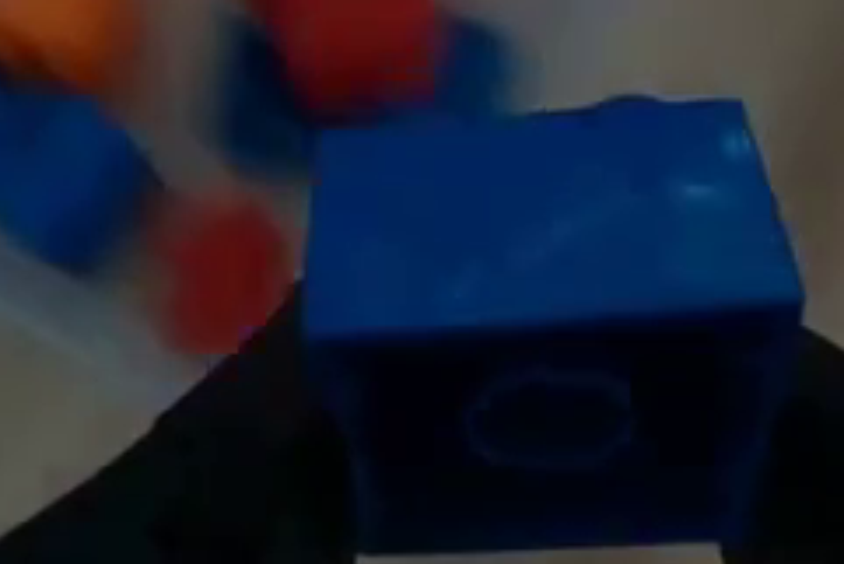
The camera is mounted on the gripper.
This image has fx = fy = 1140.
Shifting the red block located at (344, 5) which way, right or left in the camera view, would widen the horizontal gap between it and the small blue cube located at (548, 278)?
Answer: left
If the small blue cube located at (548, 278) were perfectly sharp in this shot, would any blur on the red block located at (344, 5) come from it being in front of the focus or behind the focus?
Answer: behind the focus
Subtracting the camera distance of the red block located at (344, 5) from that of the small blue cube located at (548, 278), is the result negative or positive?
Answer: negative
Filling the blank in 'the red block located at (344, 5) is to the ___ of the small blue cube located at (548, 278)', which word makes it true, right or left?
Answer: left
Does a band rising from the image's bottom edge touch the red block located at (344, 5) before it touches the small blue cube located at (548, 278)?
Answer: no
